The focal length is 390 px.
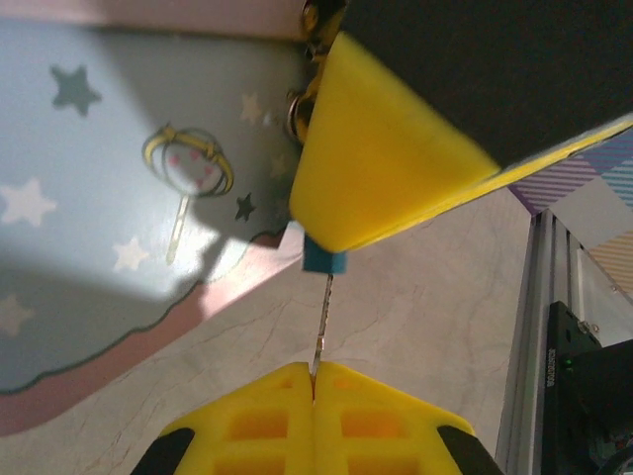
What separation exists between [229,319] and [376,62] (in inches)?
5.79

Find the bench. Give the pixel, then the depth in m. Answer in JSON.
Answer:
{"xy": [426, 317], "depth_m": 0.272}

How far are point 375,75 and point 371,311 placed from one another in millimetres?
195

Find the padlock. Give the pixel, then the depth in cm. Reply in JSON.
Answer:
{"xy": [323, 260], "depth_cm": 9.1}

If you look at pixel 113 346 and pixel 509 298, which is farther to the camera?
pixel 509 298

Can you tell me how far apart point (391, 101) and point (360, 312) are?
0.610 ft

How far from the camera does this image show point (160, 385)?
0.15 metres

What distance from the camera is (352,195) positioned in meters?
0.08

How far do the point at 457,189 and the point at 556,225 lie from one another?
583 mm

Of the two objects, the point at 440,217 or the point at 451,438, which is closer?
the point at 451,438

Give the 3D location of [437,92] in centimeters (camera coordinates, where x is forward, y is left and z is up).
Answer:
(6.2, -2.0, 2.3)

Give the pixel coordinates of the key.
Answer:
[323, 318]

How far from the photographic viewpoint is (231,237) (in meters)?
0.09

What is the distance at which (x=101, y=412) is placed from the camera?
5.41 inches

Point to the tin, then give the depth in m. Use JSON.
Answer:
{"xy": [110, 257], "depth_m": 0.069}

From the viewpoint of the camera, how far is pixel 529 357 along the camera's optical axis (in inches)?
12.73

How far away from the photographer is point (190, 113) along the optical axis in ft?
0.24

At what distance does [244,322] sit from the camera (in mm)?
189

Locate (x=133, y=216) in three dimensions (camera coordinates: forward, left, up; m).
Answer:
(0.070, 0.032, 0.004)

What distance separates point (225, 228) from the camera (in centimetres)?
8.7

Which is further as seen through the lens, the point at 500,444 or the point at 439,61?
the point at 500,444
